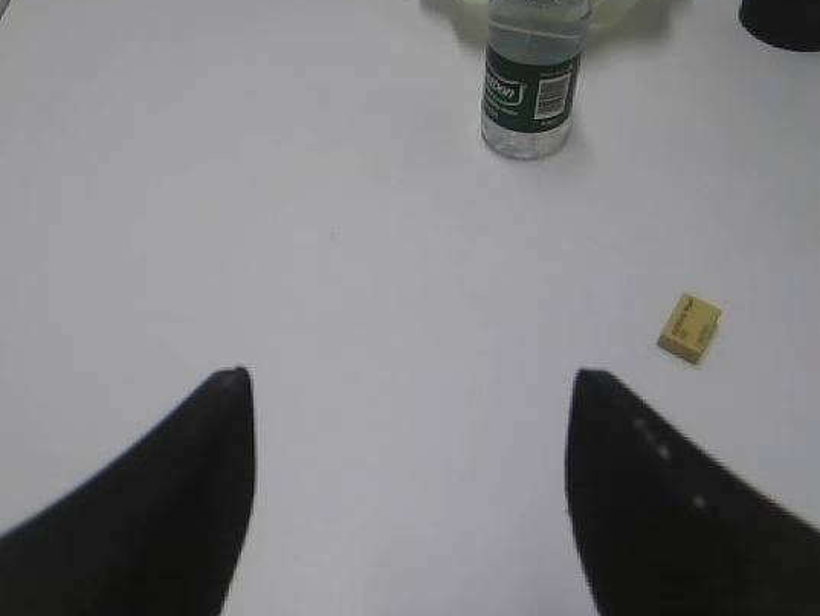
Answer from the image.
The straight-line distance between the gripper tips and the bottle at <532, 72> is 35.2 cm.
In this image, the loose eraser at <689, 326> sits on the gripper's right.
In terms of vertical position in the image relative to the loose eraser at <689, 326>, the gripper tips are further down.
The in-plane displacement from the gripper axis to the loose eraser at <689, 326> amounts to 15.0 cm to the right and 11.5 cm down.
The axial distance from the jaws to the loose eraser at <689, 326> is 24.8 cm.
